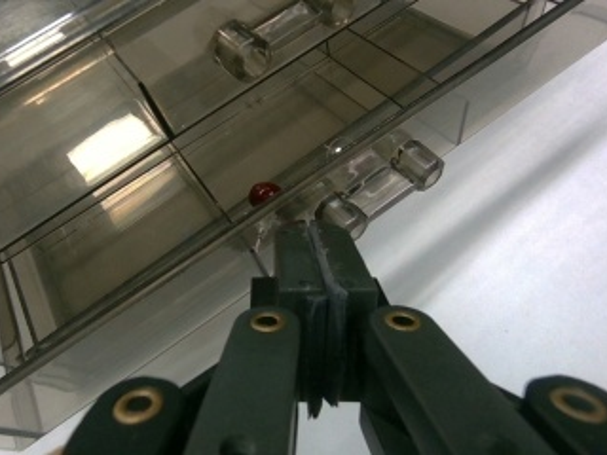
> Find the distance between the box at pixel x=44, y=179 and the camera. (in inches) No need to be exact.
4 inches, roughly.
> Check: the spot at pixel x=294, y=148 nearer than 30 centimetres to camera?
Yep
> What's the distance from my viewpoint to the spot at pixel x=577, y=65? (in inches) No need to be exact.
8 inches, roughly.
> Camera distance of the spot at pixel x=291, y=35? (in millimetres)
I'd estimate 98 millimetres.
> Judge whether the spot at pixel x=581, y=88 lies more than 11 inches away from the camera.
Nope
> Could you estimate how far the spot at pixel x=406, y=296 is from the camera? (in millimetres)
Maybe 152 millimetres.
